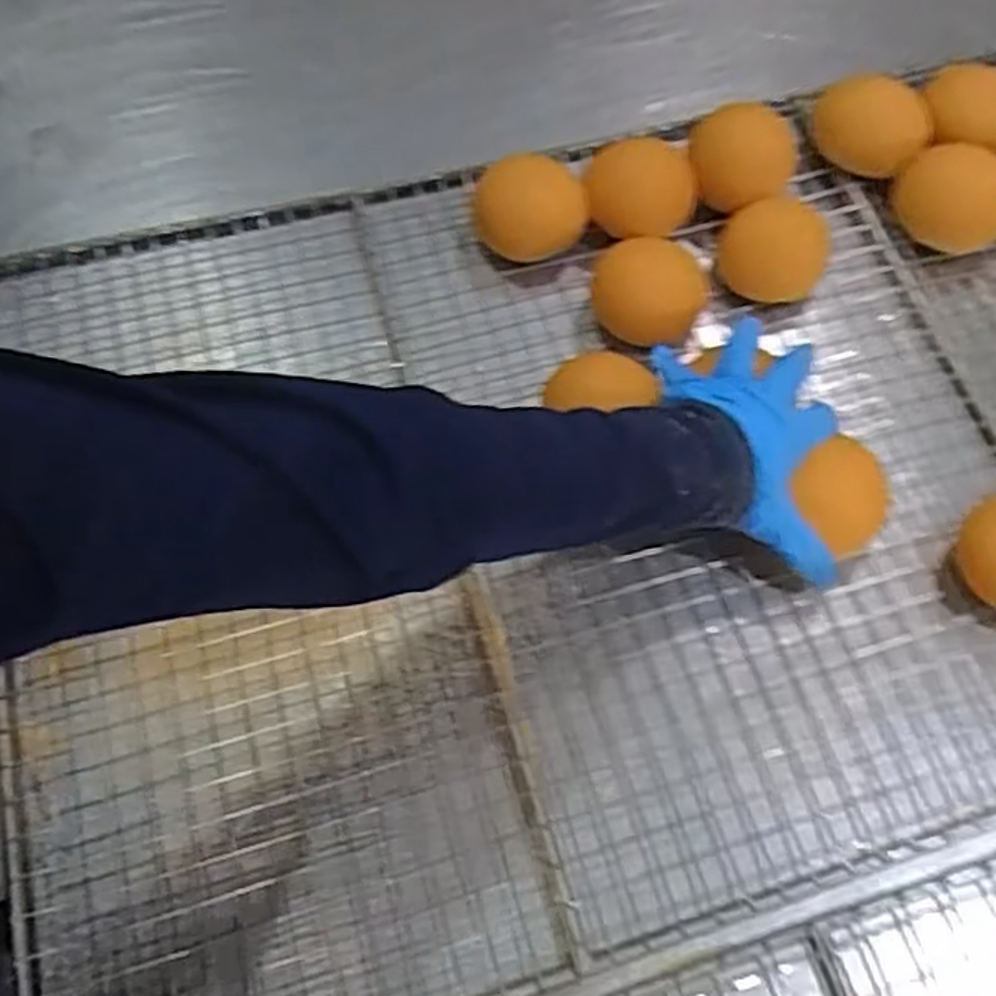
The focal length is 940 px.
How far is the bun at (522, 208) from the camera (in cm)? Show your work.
Edges: (470, 208), (588, 208)
Real size ≈ 8.3 cm
Size in the image = 588 - 470 = 118 px
Depth = focal length × real size / size in the image = 940 × 8.3 / 118 = 66.1 cm
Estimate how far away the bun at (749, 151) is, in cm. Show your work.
Edges: (733, 103), (733, 213)
Real size ≈ 8.0 cm
Size in the image = 213 - 103 = 110 px
Depth = focal length × real size / size in the image = 940 × 8.0 / 110 = 68.4 cm
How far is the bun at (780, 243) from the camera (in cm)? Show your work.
Edges: (715, 250), (830, 250)
Real size ≈ 8.2 cm
Size in the image = 830 - 715 = 115 px
Depth = focal length × real size / size in the image = 940 × 8.2 / 115 = 67.0 cm
